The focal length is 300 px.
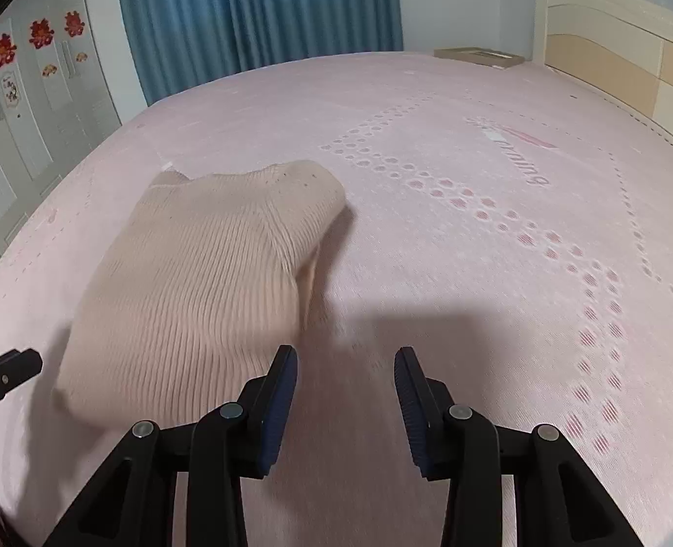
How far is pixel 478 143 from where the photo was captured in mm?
372

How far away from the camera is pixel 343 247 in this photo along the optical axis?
0.254 metres

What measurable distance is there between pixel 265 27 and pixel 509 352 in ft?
7.095

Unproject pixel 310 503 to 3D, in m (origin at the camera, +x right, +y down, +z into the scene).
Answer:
(-0.015, 0.121, 0.125)

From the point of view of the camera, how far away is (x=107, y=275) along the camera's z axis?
0.189m

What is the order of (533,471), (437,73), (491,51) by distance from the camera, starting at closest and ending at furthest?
(533,471) < (437,73) < (491,51)

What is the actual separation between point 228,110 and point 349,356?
731 mm

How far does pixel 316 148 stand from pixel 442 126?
0.680 feet

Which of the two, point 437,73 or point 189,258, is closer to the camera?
point 189,258

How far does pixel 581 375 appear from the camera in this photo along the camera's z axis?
0.145 metres

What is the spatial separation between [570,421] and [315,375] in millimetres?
168

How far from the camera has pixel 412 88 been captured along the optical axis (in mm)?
606

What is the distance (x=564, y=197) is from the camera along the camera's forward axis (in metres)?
0.274

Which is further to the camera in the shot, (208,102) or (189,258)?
(208,102)

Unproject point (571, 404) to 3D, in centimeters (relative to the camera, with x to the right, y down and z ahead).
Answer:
(14.9, 8.3, 13.5)

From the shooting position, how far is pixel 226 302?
14.9 cm

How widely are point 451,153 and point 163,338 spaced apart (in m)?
0.376

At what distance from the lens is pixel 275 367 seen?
0.328 ft

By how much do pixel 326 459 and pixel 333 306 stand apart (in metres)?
0.105

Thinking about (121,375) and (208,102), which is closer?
(121,375)

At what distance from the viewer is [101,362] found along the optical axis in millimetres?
138

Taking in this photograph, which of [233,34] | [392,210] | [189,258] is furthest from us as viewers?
[233,34]

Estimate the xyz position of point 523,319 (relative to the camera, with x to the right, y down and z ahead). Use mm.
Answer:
(133, 33, 184)
